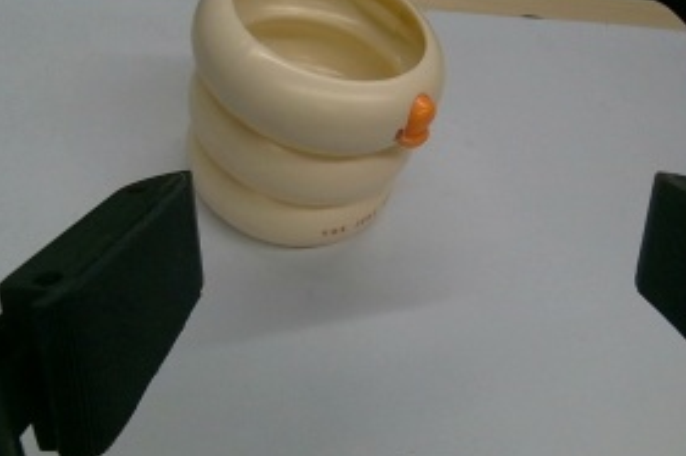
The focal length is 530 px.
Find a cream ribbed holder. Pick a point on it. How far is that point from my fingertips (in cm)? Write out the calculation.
Where the fingertips would meet: pixel (433, 202), depth ~ 11.2 cm
Cream ribbed holder: pixel (313, 98), depth ~ 18.4 cm
Forward = object depth - fingertip depth = 18.4 - 11.2 = 7.2 cm
Right of the fingertips ~ -3.5 cm
Down from the fingertips ~ -3.5 cm
Straight-line distance = sqrt(forward**2 + right**2 + down**2) = sqrt(7.2**2 + (-3.5)**2 + (-3.5)**2) = 8.7 cm
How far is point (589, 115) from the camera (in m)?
0.404
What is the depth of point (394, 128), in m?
0.198
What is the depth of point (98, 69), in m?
0.287
